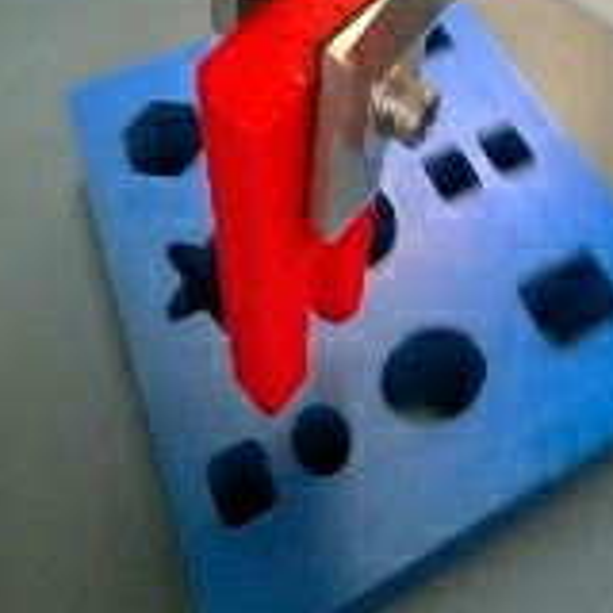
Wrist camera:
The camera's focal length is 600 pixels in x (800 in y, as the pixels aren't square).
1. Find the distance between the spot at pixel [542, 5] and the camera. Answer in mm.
about 438 mm
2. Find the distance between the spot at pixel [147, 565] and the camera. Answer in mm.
about 254 mm
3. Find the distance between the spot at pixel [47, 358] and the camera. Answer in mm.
about 292 mm
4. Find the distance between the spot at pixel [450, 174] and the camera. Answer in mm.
about 310 mm
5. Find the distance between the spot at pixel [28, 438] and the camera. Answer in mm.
about 273 mm
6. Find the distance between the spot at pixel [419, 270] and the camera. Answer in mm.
about 269 mm
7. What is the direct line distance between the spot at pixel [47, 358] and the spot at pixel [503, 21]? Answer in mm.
about 346 mm
